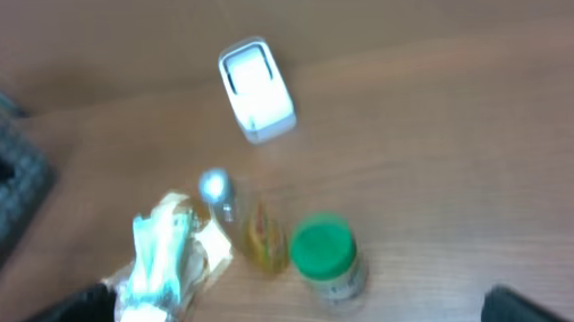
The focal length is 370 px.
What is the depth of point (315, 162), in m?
0.548
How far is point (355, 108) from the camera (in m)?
0.593
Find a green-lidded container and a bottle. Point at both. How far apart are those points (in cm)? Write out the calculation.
Green-lidded container: at (327, 261), depth ≈ 35.1 cm
Bottle: at (254, 231), depth ≈ 37.6 cm
Offset in the image plane ≈ 7.7 cm
Depth offset = 37.6 - 35.1 = 2.5 cm
Total distance = √(offset in the image plane² + depth offset²) = √(7.7² + 2.5²) = 8.1 cm
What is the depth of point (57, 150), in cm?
81.2
